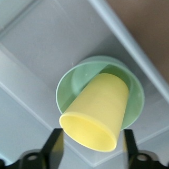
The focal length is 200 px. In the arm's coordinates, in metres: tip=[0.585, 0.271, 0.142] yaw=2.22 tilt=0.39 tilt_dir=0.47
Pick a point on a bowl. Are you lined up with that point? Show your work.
Bowl: pixel (72, 83)
Where the gripper would land: (105, 61)
Error right in the image ≈ -0.051 m
Error up in the image ≈ -0.041 m
Image right, in the arm's axes = (cos(yaw), sin(yaw)) = (cos(2.22), sin(2.22)) = (-0.605, 0.797)
Image up, in the arm's axes = (-sin(yaw), cos(yaw)) = (-0.797, -0.605)
Move = error right · image right + error up · image up = -0.051 · (-0.605, 0.797) + (-0.041) · (-0.797, -0.605) = (0.064, -0.016) m
Goal = tip + move = (0.585, 0.271) + (0.064, -0.016) = (0.649, 0.255) m
Length of the move = √(0.064² + (-0.016)²) = 0.066 m
Lined up (within 0.02 m)? 0.066 ≥ 0.02, so no
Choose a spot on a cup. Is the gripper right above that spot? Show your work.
Cup: pixel (96, 110)
Where the gripper would land: (105, 61)
Error right in the image ≈ -0.003 m
Error up in the image ≈ -0.013 m
Image right, in the arm's axes = (cos(yaw), sin(yaw)) = (cos(2.22), sin(2.22)) = (-0.605, 0.797)
Image up, in the arm's axes = (-sin(yaw), cos(yaw)) = (-0.797, -0.605)
Move = error right · image right + error up · image up = -0.003 · (-0.605, 0.797) + (-0.013) · (-0.797, -0.605) = (0.012, 0.005) m
Goal = tip + move = (0.585, 0.271) + (0.012, 0.005) = (0.597, 0.276) m
Length of the move = √(0.012² + 0.005²) = 0.013 m
Lined up (within 0.02 m)? 0.013 < 0.02, so yes
